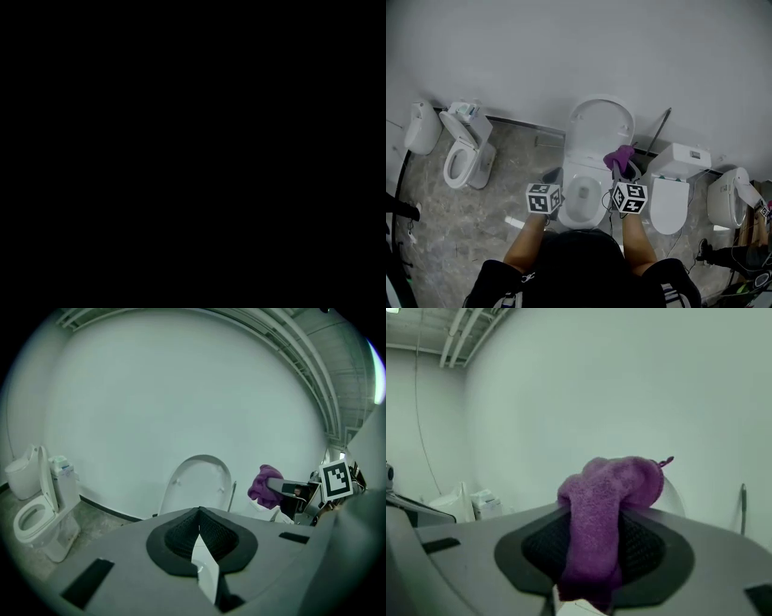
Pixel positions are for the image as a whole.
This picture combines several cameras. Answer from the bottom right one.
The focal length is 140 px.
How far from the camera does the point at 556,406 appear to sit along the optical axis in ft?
2.832

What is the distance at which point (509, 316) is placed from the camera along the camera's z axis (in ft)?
3.300

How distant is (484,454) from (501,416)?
679 millimetres

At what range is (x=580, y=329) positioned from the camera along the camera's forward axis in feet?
2.089

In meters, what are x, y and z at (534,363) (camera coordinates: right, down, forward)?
(-0.364, -0.732, 0.903)

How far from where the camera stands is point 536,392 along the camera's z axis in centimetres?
94.1

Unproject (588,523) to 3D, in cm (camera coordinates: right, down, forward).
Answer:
(0.6, 4.3, 9.7)

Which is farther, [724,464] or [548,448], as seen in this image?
[548,448]

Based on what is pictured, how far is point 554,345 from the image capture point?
0.771 m

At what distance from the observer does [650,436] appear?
1.928 ft

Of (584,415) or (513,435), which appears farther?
(513,435)

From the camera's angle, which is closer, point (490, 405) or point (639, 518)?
point (639, 518)

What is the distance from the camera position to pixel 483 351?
1.428m

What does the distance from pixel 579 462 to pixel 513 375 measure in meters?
1.006

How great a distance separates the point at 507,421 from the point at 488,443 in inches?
21.22

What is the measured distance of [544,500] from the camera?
3.720 feet

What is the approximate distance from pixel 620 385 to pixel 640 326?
339mm
